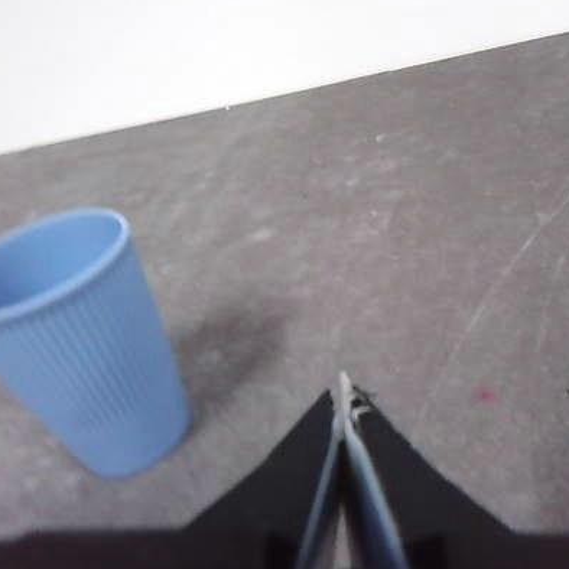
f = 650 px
How wide is the cup at (67, 341) from the gripper's point of view?
(A) 4.8 cm (B) 7.0 cm
B
Actual length of the cup at (67, 341), please.
(A) 20.3 cm (B) 4.8 cm (C) 12.6 cm (D) 7.8 cm
C
If I'm looking through this camera, how far away is the cup at (67, 341)?
(A) 25.8 cm (B) 49.3 cm
A
